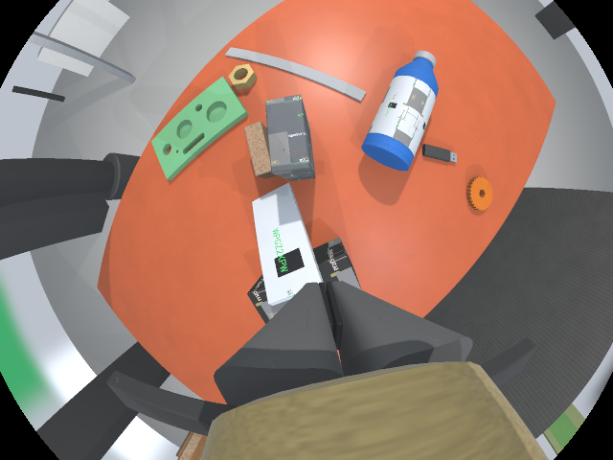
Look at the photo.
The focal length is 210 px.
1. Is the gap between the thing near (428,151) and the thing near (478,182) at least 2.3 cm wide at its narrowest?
Yes.
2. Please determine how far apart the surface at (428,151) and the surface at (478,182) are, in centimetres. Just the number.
9.0
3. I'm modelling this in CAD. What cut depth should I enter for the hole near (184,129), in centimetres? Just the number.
0.8
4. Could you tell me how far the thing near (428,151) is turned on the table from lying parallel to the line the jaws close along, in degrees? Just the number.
6
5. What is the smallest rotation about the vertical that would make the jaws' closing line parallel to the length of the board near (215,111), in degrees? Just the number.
30
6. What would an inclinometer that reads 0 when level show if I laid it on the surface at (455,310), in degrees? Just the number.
90
